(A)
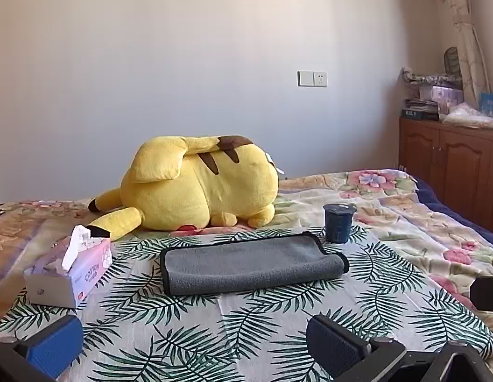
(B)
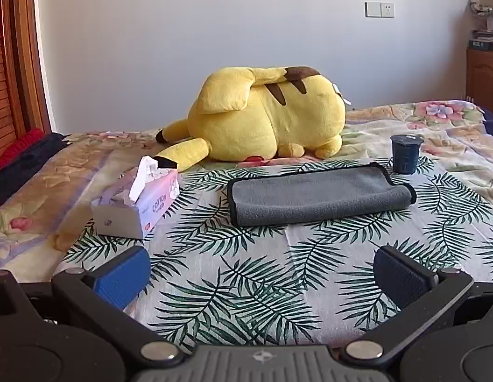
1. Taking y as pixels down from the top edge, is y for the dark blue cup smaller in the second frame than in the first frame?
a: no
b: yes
b
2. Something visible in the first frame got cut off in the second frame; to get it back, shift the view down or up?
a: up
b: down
a
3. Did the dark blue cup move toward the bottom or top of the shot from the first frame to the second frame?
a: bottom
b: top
b
